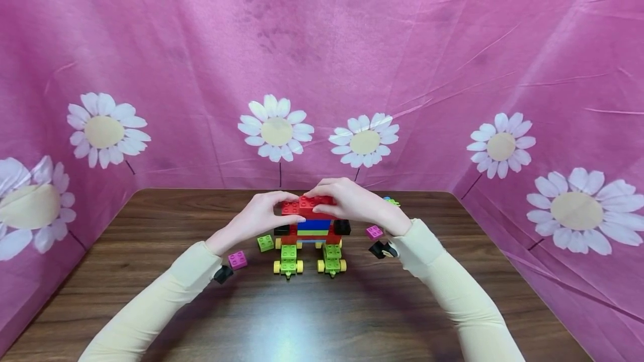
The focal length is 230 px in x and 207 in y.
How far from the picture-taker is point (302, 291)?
0.481 m

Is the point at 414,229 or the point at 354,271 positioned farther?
the point at 354,271

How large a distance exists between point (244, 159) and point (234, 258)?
0.284 m

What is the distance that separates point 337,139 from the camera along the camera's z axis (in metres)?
0.595

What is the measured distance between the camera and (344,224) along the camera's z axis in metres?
0.490

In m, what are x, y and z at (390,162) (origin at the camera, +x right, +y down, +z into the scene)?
(0.215, -0.062, 0.677)

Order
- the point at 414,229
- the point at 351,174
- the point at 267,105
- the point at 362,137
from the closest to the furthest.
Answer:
the point at 414,229, the point at 267,105, the point at 362,137, the point at 351,174

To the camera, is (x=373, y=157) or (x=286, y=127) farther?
(x=373, y=157)

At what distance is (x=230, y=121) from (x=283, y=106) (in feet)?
0.429

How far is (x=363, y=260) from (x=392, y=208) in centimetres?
25.6

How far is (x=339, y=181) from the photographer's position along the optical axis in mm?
383

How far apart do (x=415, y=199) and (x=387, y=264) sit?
31.3 centimetres

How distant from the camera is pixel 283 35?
1.408 ft

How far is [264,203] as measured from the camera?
394 millimetres

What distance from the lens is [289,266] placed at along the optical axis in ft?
1.617

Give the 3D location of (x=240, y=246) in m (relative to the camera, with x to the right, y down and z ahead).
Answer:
(-0.177, 0.166, 0.535)

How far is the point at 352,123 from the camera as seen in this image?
558mm

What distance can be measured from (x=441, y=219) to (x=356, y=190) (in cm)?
48.2

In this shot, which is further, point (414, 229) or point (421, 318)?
point (421, 318)

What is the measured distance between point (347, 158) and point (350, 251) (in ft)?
0.894

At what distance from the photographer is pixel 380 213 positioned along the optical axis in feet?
1.127

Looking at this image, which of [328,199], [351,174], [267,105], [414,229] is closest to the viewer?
[414,229]

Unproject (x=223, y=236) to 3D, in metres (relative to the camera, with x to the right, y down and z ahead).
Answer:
(-0.144, 0.093, 0.357)
